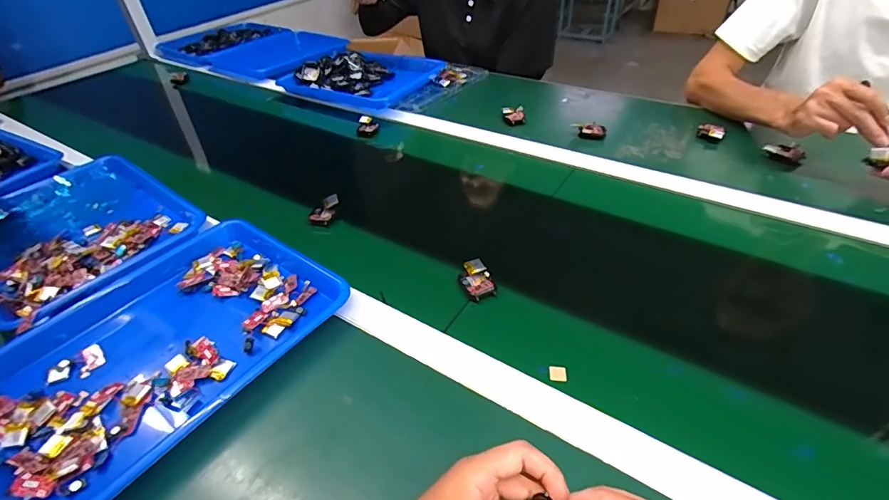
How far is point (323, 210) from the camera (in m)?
0.646
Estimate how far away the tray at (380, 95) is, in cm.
103.4
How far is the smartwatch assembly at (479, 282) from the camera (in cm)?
52.6
